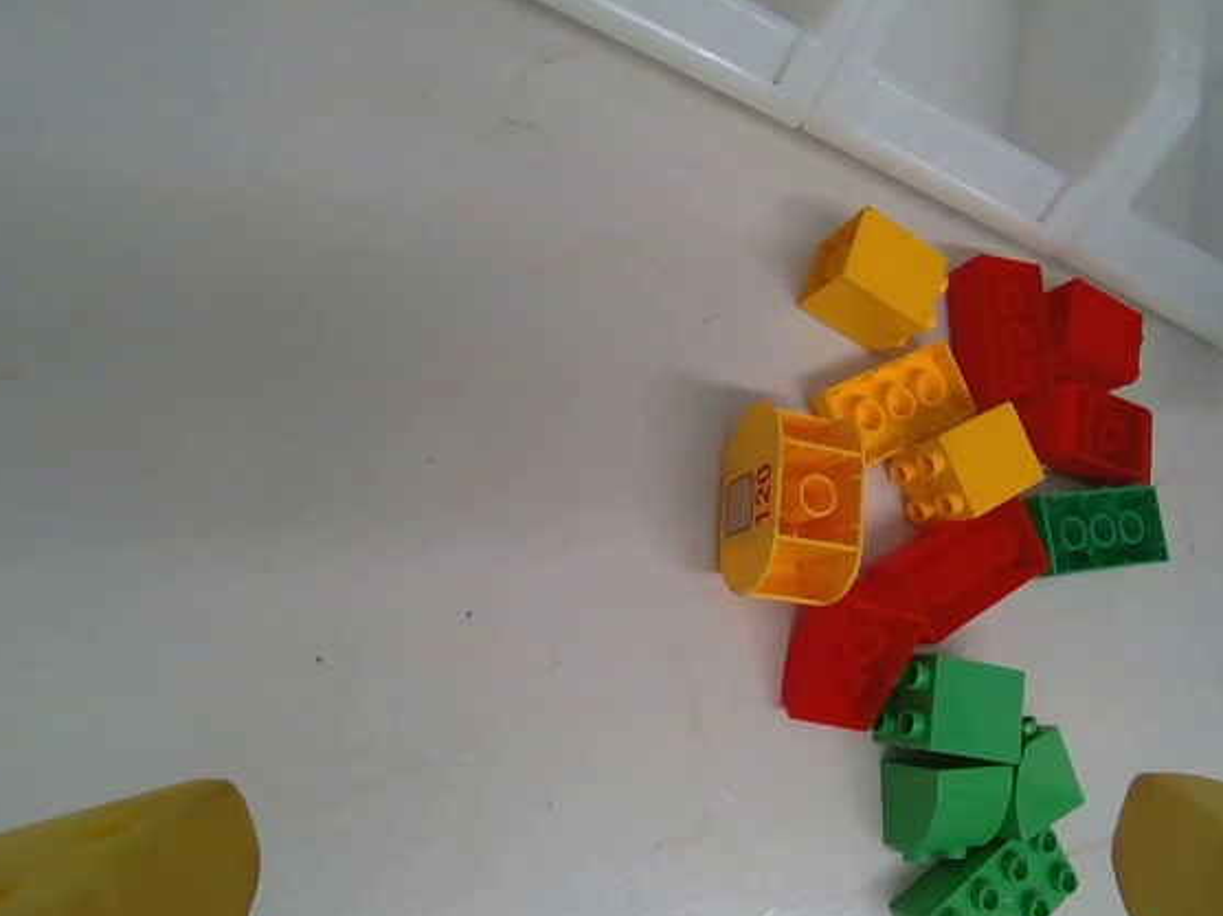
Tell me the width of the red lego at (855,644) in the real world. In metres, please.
0.038 metres, roughly.
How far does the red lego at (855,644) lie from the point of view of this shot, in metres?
Estimated at 0.286 metres.
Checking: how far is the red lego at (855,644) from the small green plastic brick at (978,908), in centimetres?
My estimate is 9.9 centimetres.
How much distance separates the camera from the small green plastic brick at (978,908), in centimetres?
About 28.8 centimetres.
